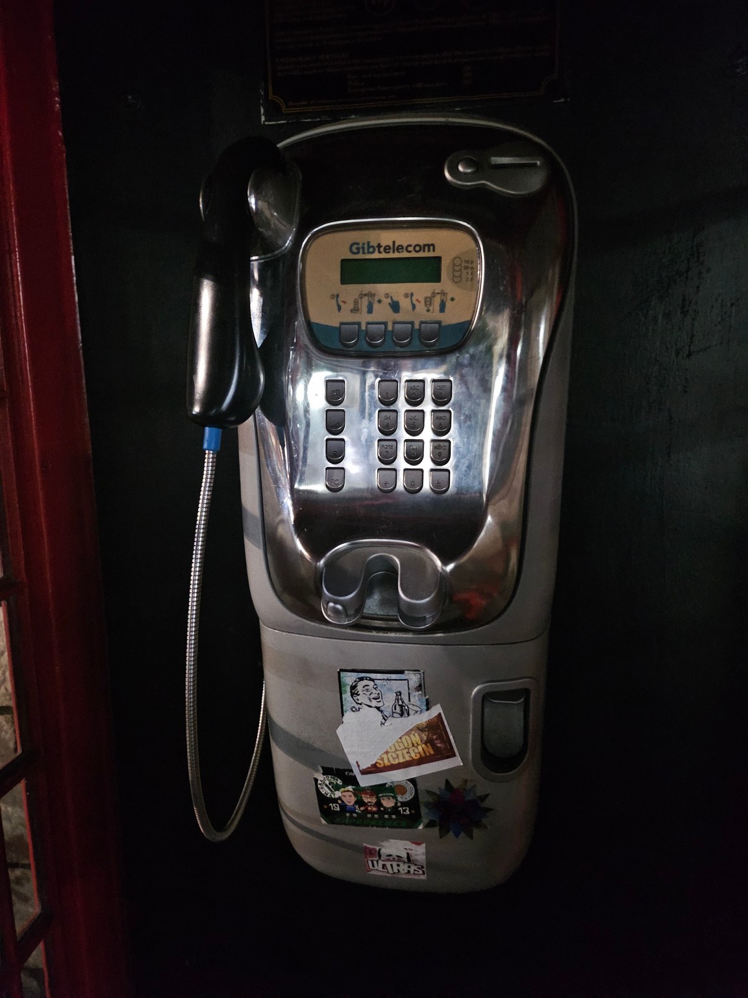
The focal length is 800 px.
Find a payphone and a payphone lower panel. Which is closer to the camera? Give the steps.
Payphone: pixel (391, 475), depth ≈ 57.5 cm
Payphone lower panel: pixel (404, 798), depth ≈ 65.6 cm
Compare the depths: 57.5 < 65.6
Closer to the camera: payphone
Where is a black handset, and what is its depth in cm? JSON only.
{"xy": [225, 292], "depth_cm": 56.3}
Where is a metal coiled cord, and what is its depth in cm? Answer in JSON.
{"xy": [193, 668], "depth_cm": 63.1}
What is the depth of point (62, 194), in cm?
74.5
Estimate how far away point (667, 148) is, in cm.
67.4
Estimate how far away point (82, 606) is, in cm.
79.4
